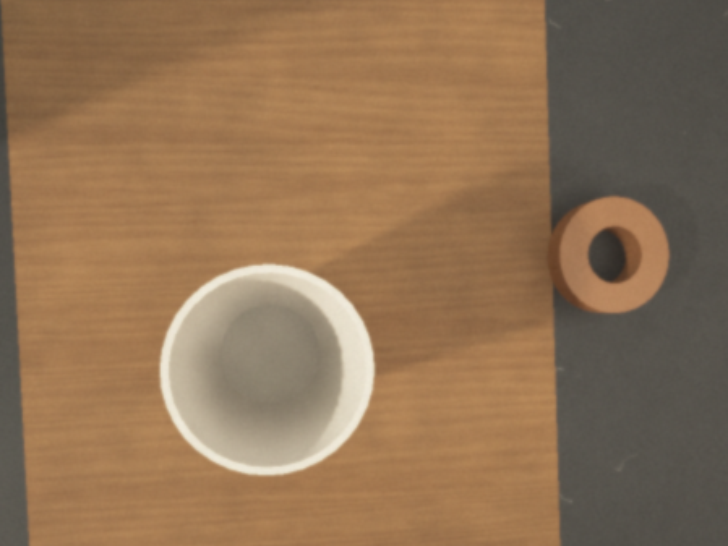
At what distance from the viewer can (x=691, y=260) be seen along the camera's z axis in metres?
0.433

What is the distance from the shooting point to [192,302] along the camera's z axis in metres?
0.292

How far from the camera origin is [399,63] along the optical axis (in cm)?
41.7

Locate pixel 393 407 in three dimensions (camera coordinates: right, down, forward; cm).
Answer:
(1.6, 7.5, 40.8)

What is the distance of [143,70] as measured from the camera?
0.400m

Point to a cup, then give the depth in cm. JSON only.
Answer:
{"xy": [266, 370], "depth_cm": 39.6}

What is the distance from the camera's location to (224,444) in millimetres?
305

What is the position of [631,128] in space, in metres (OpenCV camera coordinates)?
(0.156, -0.084, 0.432)

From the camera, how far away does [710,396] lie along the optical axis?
0.431 m

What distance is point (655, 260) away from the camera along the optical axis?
0.410m

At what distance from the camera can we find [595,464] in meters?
0.421
